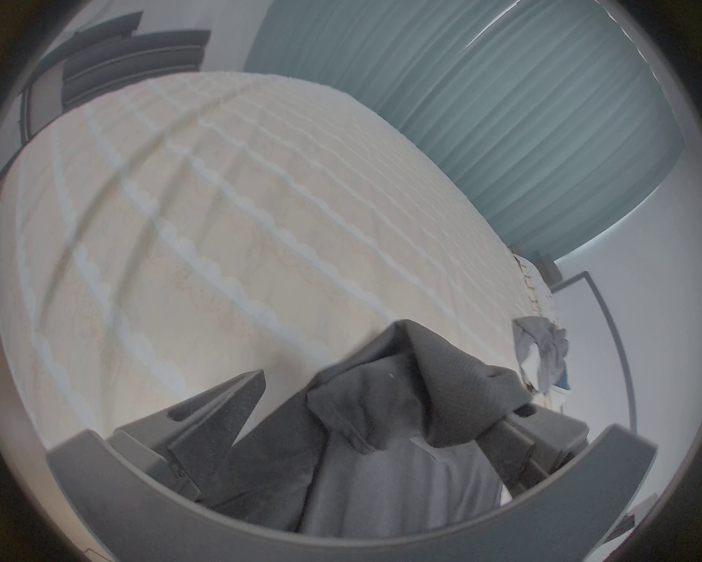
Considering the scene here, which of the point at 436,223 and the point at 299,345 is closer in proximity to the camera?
the point at 299,345

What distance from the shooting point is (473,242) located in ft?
1.78

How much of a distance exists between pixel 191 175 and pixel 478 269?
594mm

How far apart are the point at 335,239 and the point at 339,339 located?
111 millimetres

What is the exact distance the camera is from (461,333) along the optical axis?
26.8cm

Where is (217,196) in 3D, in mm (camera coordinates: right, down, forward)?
(-132, -84, 156)

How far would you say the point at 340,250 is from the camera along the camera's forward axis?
0.689 feet

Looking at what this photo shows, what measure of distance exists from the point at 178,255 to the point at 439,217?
0.52 metres

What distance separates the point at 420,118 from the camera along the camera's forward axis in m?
1.00

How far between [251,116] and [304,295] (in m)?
0.35

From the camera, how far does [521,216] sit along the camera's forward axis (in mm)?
1089

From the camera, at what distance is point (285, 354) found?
13.3cm

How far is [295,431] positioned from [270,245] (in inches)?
6.03

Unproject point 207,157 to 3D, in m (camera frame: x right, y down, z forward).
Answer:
(-0.169, -0.146, 0.167)

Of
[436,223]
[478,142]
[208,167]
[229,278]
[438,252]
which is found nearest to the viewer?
[229,278]

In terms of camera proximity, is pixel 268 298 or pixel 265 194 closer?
pixel 268 298

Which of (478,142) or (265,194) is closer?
(265,194)

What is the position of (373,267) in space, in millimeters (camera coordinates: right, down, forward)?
(29, -16, 226)

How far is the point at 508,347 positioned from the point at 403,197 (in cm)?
43.4

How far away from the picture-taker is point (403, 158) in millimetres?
571

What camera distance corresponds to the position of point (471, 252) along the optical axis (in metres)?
0.47

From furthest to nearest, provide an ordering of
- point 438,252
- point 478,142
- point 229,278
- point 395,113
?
point 395,113 → point 478,142 → point 438,252 → point 229,278

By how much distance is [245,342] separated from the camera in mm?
122
